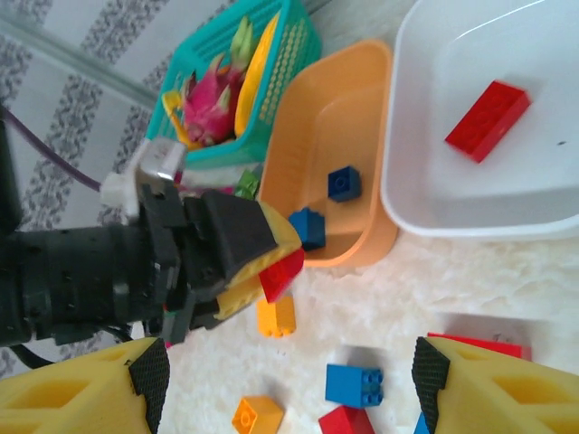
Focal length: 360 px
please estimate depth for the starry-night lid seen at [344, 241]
I'd need a view that shows the starry-night lid, and this one doesn't.
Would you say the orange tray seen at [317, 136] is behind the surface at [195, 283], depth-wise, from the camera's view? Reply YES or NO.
YES
